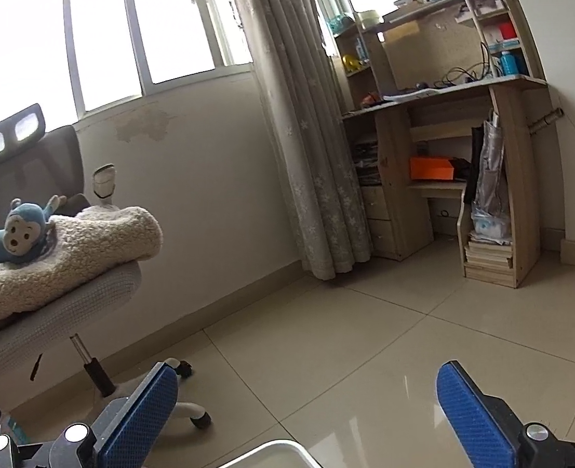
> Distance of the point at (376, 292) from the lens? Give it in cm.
122.5 centimetres.
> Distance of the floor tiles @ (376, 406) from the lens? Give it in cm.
67.6 centimetres.
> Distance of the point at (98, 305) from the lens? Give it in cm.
55.4 centimetres.
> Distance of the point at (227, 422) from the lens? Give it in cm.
75.9 centimetres.
